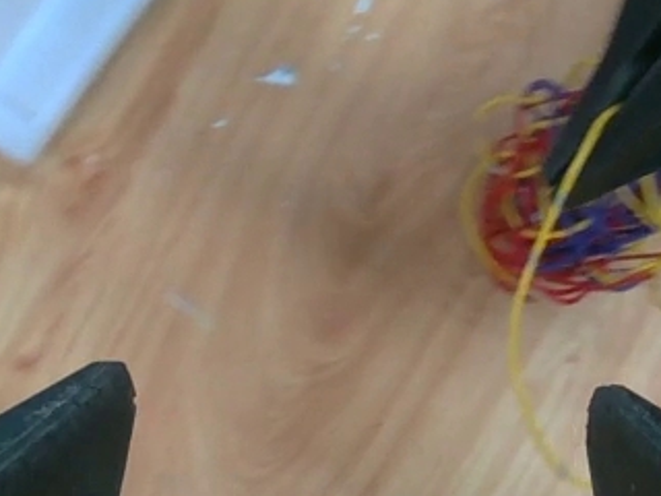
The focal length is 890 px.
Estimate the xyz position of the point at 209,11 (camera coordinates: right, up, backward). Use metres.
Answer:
(-0.046, 0.090, -0.345)

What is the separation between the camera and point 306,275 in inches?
13.01

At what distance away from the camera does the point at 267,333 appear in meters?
0.330

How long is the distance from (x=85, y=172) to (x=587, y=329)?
0.196 metres

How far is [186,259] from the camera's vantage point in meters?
0.336

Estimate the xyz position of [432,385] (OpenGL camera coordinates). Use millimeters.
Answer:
(37, -50, -321)

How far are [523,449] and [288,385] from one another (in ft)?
0.289

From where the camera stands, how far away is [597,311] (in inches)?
12.49

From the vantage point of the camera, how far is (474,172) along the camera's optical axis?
327 mm

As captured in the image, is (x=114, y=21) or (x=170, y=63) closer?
(x=114, y=21)

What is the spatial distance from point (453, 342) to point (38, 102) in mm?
168

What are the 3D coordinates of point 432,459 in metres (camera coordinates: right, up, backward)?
(0.037, -0.076, -0.318)

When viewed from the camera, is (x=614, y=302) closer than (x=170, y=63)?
Yes

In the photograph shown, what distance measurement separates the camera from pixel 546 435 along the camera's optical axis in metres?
0.315

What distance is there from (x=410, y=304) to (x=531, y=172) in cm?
6.4

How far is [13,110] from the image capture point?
1.009ft

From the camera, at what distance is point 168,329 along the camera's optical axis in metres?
0.334

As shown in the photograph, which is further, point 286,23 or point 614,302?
point 286,23

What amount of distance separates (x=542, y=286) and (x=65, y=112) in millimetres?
180

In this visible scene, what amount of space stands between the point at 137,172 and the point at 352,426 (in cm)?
12.5

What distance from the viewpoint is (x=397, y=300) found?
32.6cm
